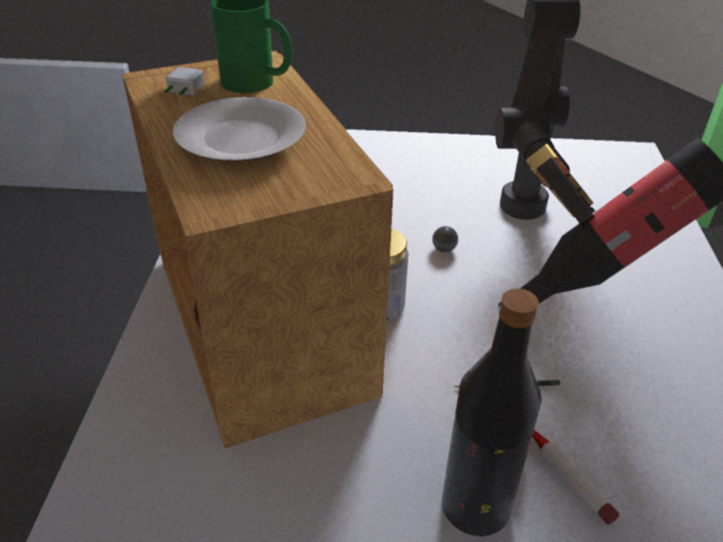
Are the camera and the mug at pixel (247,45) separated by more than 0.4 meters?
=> yep
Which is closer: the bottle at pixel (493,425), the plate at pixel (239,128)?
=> bottle
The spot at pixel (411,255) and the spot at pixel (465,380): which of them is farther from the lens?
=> spot at pixel (411,255)
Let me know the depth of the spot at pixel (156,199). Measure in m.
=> 0.988
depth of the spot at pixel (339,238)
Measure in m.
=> 0.691
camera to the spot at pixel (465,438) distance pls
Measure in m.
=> 0.651
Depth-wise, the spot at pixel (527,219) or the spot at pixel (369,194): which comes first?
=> spot at pixel (369,194)
